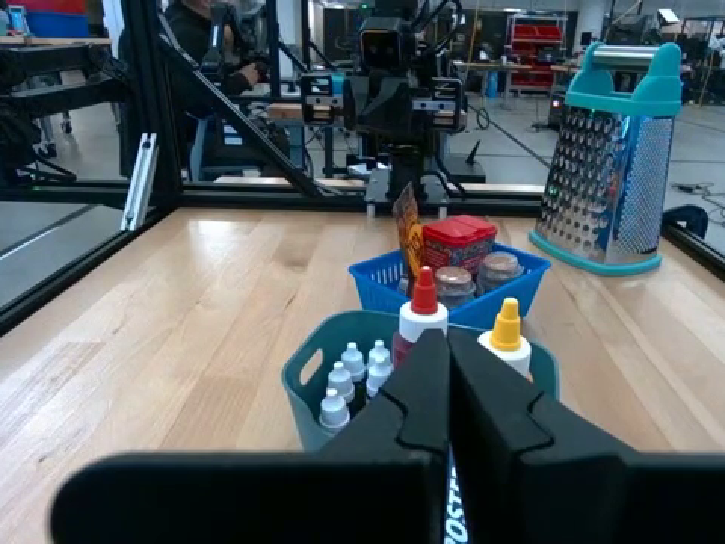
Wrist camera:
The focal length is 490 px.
- the spot at pixel (153, 410) camera depth: 35.1cm
- the spot at pixel (462, 121) depth: 55.7cm
- far object the spot at pixel (499, 201) vs the spot at pixel (302, 92): The spot at pixel (499, 201)
- straight-line distance the spot at pixel (53, 239) to the spot at pixel (302, 92): 309.6cm
